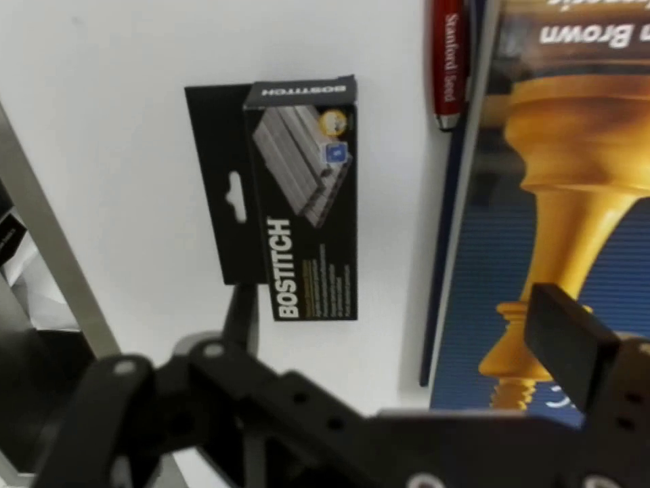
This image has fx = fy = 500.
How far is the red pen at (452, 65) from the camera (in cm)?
18.1
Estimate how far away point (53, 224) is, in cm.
25.7
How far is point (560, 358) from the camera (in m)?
0.139
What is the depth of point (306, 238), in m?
0.194
